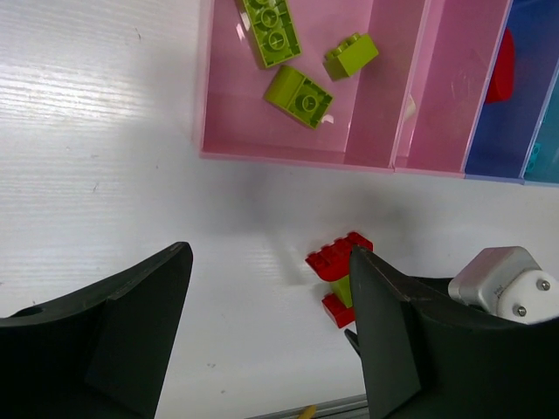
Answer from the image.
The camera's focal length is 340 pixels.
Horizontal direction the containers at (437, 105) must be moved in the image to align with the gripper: left.
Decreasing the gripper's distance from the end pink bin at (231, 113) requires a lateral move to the left.
